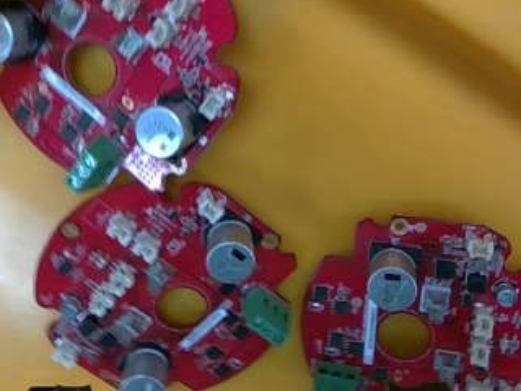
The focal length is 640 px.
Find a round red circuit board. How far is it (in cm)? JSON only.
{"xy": [161, 18], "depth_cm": 19.8}
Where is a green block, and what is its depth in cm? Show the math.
Position in the image: (341, 388)
Edge pixels: (314, 383), (357, 390)
Span in pixels = sqrt((357 - 314)^2 + (390 - 383)^2) = 44 px
Actual span ≈ 1.6 cm
Depth = focal length * actual span / span in pixels = 640 * 1.6 / 44 = 23.3 cm
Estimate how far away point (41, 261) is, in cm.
22.5
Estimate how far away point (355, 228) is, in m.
0.227
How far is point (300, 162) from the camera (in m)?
0.223
